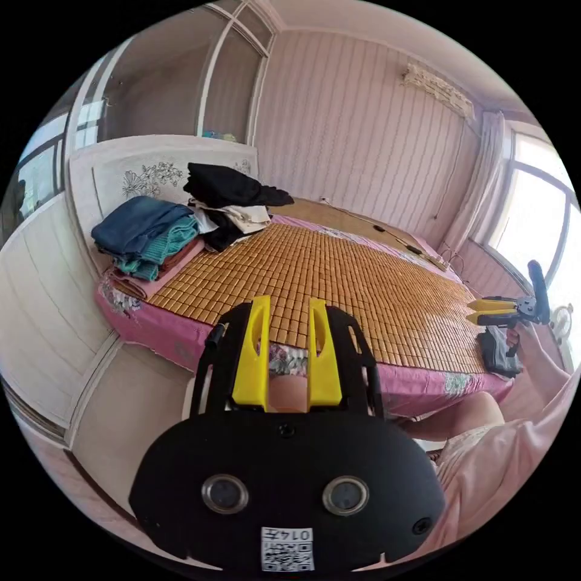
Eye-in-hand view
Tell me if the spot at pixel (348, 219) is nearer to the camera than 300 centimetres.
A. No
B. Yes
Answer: B. Yes
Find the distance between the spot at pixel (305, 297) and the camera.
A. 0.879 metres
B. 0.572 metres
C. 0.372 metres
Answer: B. 0.572 metres
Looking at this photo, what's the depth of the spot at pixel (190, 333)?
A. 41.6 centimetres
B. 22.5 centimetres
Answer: A. 41.6 centimetres
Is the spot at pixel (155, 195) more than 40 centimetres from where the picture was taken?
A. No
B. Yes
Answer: B. Yes
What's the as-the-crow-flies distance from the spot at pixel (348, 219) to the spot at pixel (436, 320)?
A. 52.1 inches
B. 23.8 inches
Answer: A. 52.1 inches
